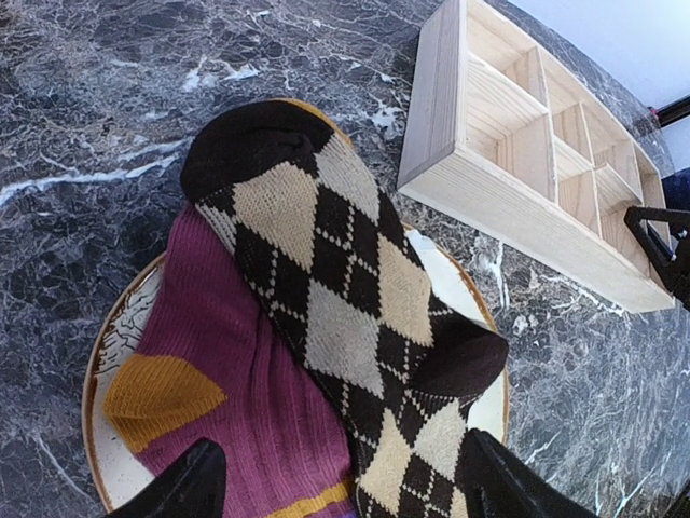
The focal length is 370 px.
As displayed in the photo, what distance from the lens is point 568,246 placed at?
0.696 ft

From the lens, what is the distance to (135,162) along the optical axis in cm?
15.4

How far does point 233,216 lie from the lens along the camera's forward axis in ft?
0.426

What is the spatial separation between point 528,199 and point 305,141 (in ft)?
0.393

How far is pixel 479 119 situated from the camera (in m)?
0.227

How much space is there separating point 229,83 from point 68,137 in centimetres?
9.0

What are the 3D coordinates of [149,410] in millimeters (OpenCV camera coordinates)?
(-67, 54, 114)

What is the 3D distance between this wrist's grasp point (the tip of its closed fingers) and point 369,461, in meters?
0.052

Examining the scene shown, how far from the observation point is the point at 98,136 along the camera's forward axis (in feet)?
0.489

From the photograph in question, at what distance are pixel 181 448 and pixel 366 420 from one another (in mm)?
73

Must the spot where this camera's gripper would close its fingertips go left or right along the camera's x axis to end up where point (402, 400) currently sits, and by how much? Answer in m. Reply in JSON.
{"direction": "right", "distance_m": 0.027}

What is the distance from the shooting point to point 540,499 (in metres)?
0.053

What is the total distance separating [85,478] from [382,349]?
147 mm

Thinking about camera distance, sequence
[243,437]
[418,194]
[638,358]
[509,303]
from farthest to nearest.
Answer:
[638,358] > [509,303] > [418,194] > [243,437]

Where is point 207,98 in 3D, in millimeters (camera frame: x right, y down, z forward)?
(-68, -85, 175)

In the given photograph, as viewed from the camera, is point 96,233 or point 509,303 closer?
point 96,233

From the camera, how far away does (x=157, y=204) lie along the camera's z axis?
0.511ft

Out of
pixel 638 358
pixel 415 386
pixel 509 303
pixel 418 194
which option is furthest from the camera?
pixel 638 358

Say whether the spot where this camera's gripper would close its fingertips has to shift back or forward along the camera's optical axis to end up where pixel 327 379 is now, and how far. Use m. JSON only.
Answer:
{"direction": "forward", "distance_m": 0.051}

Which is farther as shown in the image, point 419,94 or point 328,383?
point 419,94

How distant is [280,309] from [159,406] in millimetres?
60

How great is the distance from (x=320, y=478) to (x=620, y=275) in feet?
0.854

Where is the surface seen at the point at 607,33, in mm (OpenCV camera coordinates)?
(419, -349, 389)

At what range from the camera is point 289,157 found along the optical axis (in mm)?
143

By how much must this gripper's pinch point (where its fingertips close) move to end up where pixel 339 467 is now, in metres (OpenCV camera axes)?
(-0.001, 0.032, 0.044)

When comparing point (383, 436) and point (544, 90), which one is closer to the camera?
point (383, 436)

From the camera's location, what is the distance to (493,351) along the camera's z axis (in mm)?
161
